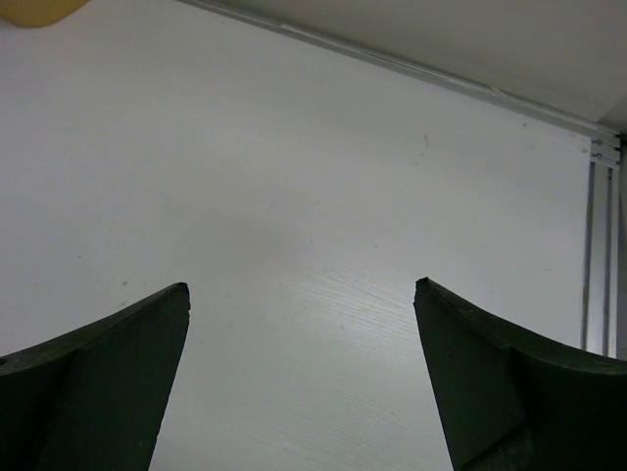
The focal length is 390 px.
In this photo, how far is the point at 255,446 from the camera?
1.362 feet

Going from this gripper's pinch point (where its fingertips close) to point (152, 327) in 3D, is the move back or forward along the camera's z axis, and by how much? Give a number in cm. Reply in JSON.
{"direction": "back", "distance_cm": 3.4}

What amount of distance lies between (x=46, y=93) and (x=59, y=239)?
250mm

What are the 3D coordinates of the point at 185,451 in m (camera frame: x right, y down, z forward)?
(-0.138, 0.227, 0.408)

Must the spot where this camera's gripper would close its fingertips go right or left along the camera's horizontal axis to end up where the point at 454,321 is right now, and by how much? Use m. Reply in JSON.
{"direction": "right", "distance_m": 0.043}

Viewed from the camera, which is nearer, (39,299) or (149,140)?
(39,299)

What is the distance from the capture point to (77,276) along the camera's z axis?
473mm

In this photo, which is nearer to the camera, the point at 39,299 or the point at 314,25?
the point at 39,299

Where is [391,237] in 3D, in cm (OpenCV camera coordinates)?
(10.3, 0.0, 52.9)

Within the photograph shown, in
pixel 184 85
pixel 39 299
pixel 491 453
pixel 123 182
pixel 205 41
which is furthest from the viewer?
pixel 205 41

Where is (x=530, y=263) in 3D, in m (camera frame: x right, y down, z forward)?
(0.297, 0.035, 0.530)

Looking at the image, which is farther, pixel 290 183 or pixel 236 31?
pixel 236 31

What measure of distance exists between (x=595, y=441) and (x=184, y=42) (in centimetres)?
73.4

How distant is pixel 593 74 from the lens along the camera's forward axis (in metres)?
0.60

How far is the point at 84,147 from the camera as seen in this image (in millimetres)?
546

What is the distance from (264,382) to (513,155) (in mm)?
500

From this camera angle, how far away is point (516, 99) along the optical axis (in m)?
0.66

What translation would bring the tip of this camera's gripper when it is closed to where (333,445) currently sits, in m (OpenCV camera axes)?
(0.025, 0.208, 0.273)

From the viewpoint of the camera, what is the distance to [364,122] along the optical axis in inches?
23.82

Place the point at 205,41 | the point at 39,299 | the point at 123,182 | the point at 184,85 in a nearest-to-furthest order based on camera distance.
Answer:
the point at 39,299
the point at 123,182
the point at 184,85
the point at 205,41

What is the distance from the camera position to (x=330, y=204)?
1.776ft

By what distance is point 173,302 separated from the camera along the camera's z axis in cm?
13.2

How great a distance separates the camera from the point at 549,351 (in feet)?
0.26

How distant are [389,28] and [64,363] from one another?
0.70 meters

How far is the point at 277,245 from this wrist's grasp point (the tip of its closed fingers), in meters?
0.36

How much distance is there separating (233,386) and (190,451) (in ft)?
0.26

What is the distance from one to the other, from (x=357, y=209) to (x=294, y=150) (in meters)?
0.13
